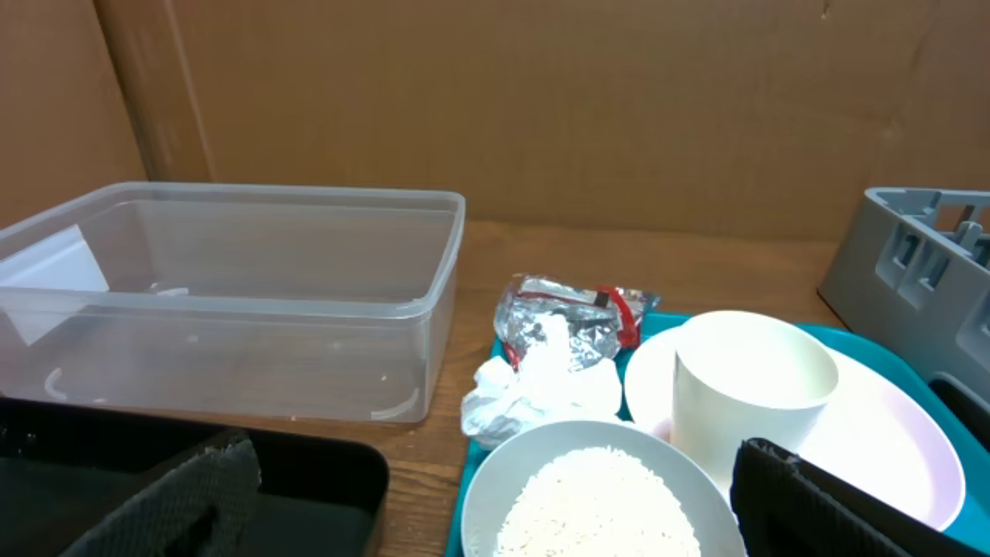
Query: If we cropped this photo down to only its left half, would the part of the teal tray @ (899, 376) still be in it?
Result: no
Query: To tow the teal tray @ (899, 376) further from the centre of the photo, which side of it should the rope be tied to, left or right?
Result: right
